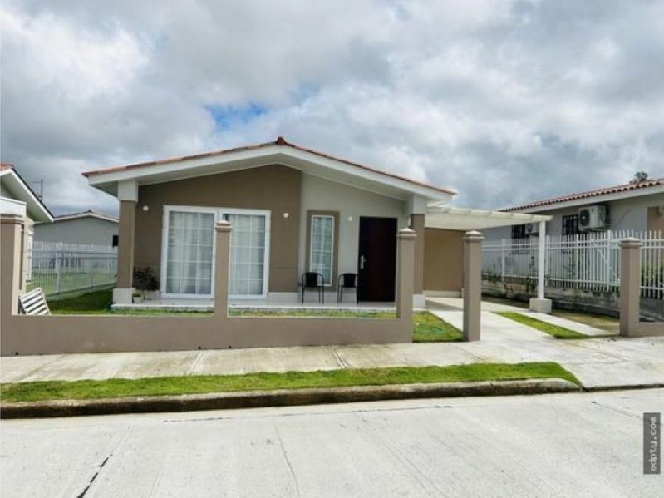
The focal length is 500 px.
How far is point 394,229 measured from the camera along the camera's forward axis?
1262cm

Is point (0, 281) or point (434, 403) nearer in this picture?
point (434, 403)

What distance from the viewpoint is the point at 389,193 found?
12360 mm

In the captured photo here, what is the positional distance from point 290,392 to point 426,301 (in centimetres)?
894

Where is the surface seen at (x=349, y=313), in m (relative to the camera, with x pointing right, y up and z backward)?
(0.37, -1.36, -10.72)

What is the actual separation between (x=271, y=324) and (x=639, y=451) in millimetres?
5301

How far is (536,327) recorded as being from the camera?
33.3 ft

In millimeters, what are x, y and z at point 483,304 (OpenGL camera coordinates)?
(4219, -1552, -14050)

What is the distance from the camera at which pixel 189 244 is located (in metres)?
11.7

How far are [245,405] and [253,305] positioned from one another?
5.42 meters

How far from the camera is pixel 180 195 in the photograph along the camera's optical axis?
458 inches

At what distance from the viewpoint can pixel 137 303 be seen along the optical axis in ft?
35.4

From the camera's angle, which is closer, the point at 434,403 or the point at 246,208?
the point at 434,403

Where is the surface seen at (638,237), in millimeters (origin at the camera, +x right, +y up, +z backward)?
(7712, 293, -12670)

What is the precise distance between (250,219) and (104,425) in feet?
24.2

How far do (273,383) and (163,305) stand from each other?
5.27 metres

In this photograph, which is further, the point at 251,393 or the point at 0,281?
the point at 0,281

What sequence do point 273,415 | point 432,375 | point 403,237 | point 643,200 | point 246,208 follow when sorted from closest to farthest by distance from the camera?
point 273,415
point 432,375
point 403,237
point 246,208
point 643,200

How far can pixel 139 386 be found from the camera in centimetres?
587

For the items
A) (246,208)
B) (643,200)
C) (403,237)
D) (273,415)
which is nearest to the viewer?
(273,415)

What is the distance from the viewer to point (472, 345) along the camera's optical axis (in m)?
8.38

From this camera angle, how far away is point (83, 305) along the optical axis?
1107cm

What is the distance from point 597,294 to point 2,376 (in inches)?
475
